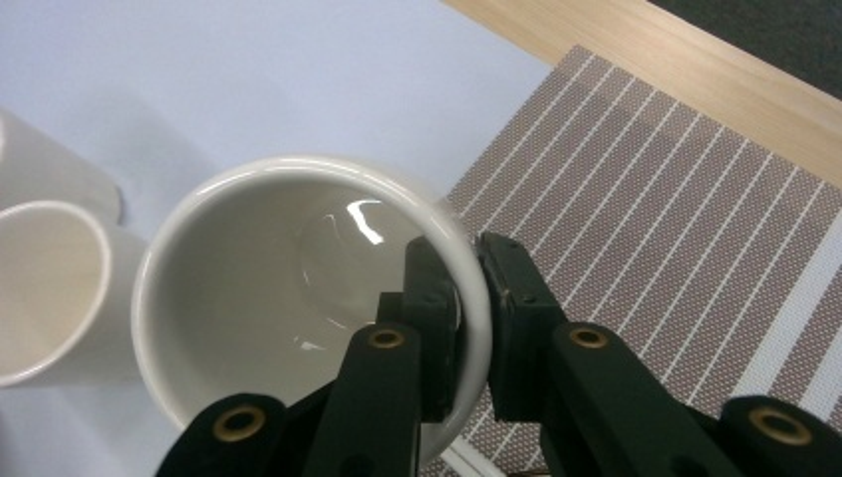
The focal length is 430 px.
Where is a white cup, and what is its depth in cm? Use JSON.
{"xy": [68, 255], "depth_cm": 17.5}
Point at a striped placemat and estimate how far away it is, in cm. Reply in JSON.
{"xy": [676, 229], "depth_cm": 20.5}
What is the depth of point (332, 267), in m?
0.145
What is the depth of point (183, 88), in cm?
24.7
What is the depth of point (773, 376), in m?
0.183
